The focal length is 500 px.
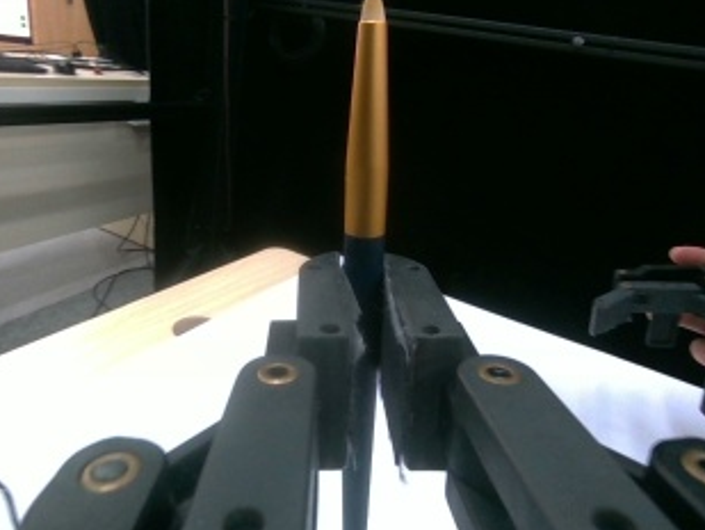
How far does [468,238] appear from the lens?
1300mm

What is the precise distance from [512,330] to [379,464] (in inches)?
11.23

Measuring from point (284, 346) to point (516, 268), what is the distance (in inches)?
49.01

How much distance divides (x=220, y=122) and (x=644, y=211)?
3.608 feet

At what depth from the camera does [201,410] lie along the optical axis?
36.6 cm

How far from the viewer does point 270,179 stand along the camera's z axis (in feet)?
5.20

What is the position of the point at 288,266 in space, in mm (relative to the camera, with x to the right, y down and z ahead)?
(-89, 2, 678)

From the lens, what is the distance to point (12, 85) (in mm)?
1267

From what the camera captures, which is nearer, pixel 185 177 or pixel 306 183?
pixel 185 177

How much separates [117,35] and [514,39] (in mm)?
1548

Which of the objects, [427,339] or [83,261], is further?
[83,261]

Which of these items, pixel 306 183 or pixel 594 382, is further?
pixel 306 183

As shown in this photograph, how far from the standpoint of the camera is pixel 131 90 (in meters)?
1.54

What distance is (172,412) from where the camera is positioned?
356 millimetres

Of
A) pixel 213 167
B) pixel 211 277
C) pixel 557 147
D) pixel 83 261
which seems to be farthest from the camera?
pixel 83 261

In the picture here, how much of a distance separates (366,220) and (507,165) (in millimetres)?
1186

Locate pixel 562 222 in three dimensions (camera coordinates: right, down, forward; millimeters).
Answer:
(480, -97, 1179)

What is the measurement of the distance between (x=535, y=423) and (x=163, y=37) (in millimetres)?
1371

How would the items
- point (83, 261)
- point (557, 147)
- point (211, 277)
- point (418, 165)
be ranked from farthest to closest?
point (83, 261)
point (418, 165)
point (557, 147)
point (211, 277)

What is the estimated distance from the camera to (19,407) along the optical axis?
0.35 metres

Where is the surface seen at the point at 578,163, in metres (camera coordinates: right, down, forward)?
(0.496, -0.225, 1.131)

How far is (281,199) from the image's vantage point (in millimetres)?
1587

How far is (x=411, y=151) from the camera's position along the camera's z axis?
1.32 meters
